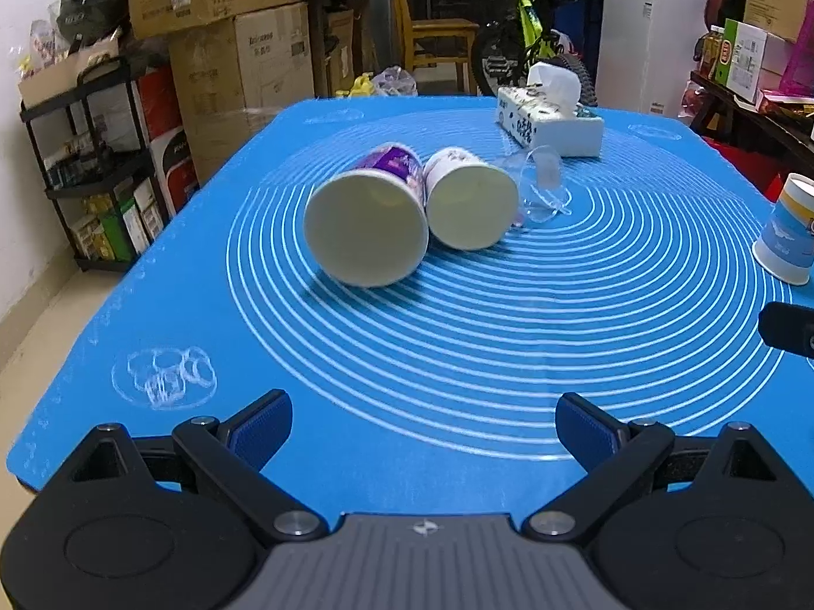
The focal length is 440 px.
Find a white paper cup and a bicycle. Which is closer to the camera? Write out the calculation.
White paper cup: pixel (365, 228), depth ≈ 26.9 cm
Bicycle: pixel (508, 43), depth ≈ 147.1 cm
Compare the depths: 26.9 < 147.1
Closer: white paper cup
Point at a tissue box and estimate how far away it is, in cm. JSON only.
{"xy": [527, 115], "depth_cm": 45.3}
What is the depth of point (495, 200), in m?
0.306
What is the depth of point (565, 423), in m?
0.134
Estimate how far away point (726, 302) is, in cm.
27.7
